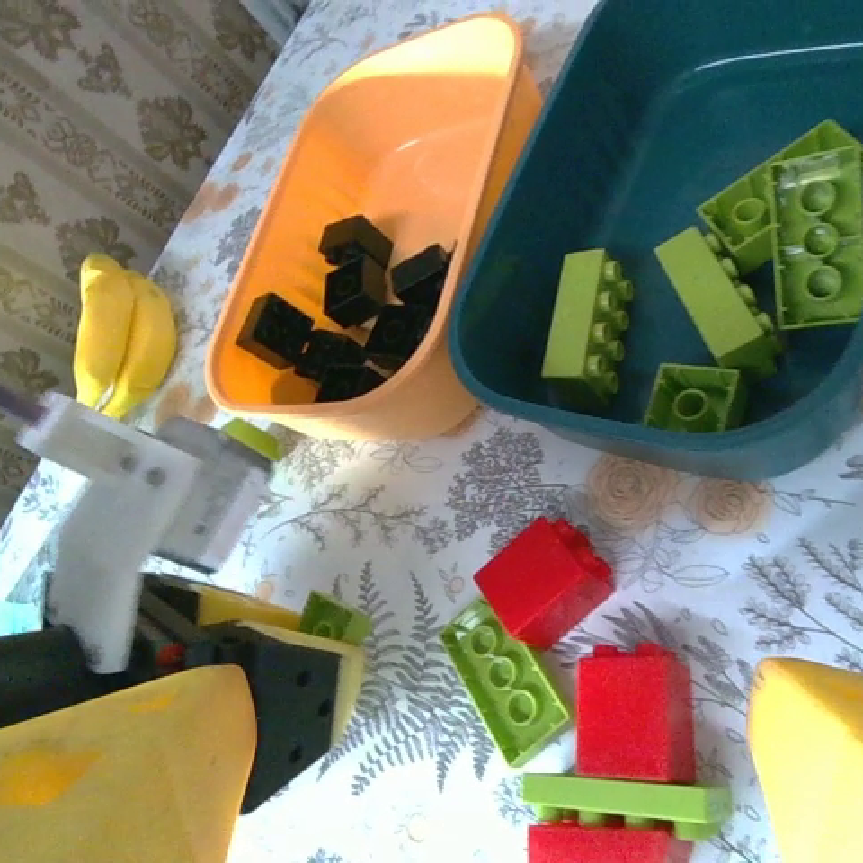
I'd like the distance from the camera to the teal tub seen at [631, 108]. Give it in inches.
approximately 14.2 inches

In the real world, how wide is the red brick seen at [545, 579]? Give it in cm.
approximately 4.5 centimetres

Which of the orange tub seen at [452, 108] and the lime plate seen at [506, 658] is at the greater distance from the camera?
the orange tub

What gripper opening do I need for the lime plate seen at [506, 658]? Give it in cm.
approximately 3.1 centimetres

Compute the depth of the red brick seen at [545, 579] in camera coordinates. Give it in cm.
approximately 26.6 centimetres

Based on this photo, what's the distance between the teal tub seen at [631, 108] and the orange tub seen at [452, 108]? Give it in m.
approximately 0.131 metres

